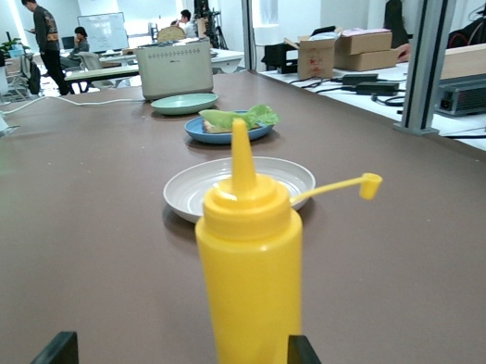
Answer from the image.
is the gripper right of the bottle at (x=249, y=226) nope
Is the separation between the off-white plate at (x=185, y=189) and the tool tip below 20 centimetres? nope
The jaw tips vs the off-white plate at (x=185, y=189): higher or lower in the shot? lower
